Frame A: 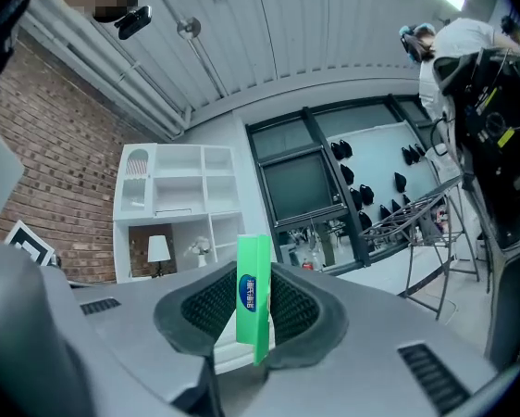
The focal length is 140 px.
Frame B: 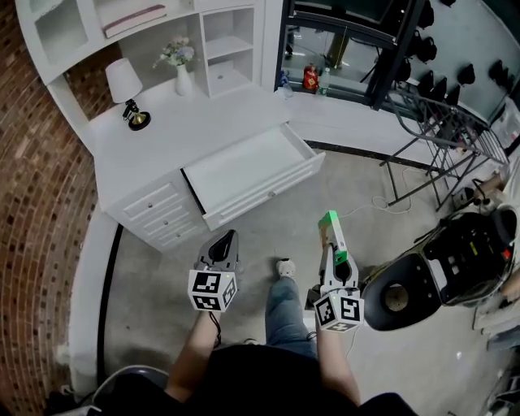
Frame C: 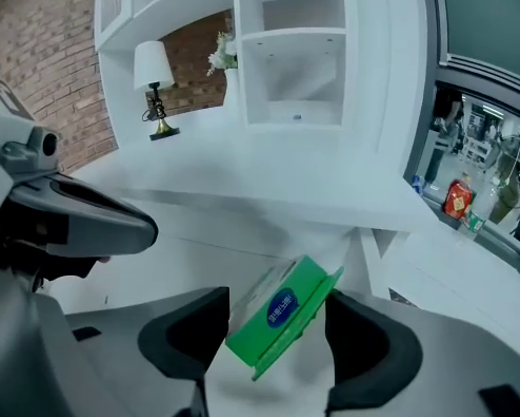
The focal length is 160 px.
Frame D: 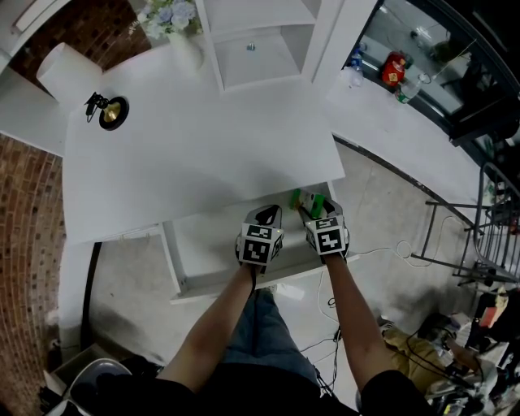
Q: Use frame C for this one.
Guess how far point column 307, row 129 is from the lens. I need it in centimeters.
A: approximately 37.8 centimeters
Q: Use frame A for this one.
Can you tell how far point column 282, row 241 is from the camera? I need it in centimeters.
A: approximately 164.8 centimeters
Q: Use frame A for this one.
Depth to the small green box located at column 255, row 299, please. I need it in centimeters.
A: approximately 8.5 centimeters
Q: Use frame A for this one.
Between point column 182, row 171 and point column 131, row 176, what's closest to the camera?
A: point column 131, row 176
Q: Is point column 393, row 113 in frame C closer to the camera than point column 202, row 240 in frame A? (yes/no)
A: yes
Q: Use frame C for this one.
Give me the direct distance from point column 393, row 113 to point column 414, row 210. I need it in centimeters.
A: approximately 51.7 centimeters
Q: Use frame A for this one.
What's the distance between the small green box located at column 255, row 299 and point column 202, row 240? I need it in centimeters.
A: approximately 112.6 centimeters
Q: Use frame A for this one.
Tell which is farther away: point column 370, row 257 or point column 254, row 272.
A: point column 370, row 257
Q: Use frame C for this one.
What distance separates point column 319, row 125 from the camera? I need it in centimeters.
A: approximately 37.5 centimeters
